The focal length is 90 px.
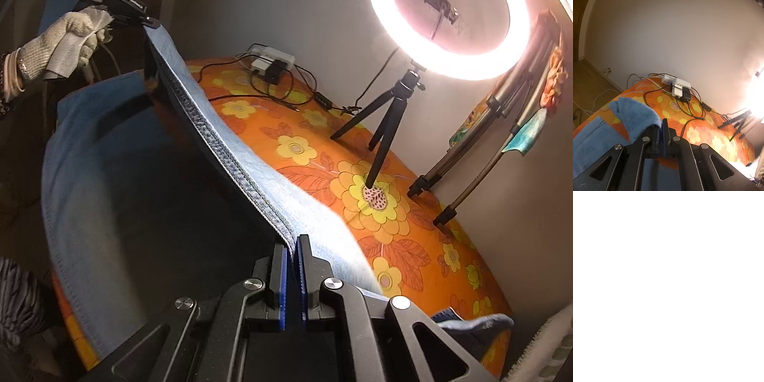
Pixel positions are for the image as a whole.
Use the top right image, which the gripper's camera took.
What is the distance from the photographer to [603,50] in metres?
0.617

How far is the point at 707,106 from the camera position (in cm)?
47.3

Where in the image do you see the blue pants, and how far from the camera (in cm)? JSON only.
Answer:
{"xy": [589, 141], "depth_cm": 13.0}

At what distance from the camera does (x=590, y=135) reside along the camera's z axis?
14.3 cm

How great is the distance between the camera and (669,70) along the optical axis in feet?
1.722

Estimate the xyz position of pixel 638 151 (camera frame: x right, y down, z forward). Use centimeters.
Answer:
(-2.3, 4.5, 6.0)

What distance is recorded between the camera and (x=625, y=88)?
0.732 m

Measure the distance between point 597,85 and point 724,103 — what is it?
3.367 feet

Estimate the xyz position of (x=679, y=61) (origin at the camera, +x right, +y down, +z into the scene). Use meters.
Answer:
(0.061, -0.192, 0.487)

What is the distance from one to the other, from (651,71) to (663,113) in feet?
1.096

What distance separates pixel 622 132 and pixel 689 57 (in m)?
0.458

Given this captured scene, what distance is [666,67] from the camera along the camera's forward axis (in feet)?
1.716

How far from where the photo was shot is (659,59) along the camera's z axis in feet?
1.695

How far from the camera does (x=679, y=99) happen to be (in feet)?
1.401

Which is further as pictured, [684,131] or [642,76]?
[642,76]

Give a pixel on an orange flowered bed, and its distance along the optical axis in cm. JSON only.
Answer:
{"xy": [706, 125], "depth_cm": 38.9}

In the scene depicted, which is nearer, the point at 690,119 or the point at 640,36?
the point at 690,119

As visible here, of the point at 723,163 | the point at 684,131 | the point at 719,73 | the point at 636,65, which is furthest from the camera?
the point at 636,65

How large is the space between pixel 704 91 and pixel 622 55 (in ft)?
2.059
